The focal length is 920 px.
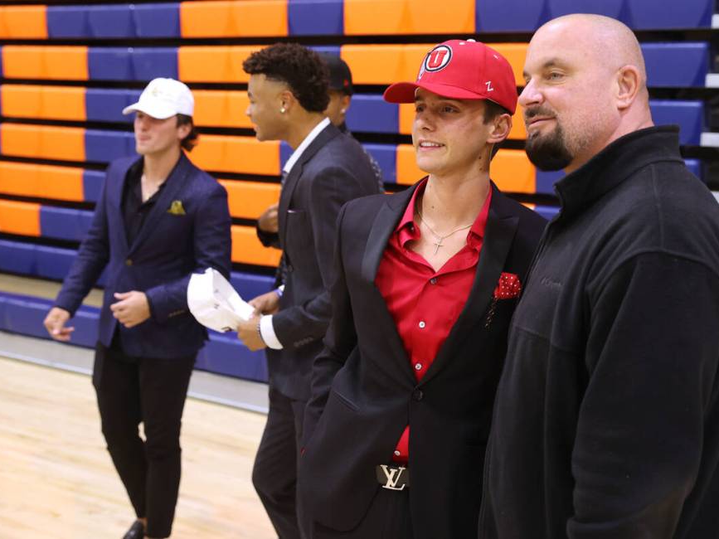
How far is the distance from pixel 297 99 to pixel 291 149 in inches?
83.0

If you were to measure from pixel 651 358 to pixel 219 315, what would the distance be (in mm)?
1610

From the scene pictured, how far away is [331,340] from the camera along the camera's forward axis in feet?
6.36

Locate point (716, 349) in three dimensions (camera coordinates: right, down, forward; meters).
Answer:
(0.44, 0.10, 1.12)

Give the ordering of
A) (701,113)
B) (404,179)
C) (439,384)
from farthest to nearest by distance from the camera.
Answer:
(404,179) > (701,113) > (439,384)

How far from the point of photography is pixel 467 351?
65.5 inches

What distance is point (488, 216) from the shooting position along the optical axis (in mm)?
1735

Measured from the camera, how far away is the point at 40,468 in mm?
3851

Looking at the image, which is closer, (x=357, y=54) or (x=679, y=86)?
(x=679, y=86)

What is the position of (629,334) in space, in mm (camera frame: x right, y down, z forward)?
(328, 79, 1116)

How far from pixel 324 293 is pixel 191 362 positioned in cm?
77

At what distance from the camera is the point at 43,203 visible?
5909 millimetres

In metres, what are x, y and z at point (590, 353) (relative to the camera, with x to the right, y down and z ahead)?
(0.30, 0.11, 1.18)

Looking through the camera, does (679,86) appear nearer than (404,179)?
Yes

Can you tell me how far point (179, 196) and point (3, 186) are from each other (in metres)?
3.43

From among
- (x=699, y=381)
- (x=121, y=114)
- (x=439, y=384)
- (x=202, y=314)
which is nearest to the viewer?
(x=699, y=381)

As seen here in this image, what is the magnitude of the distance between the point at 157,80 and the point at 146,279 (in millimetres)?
663

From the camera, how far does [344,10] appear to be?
4525 mm

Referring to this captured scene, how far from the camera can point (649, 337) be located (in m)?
1.11

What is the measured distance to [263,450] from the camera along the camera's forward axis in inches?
106

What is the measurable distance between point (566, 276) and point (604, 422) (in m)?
0.21

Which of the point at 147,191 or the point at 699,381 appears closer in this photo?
the point at 699,381

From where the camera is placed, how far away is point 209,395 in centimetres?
489
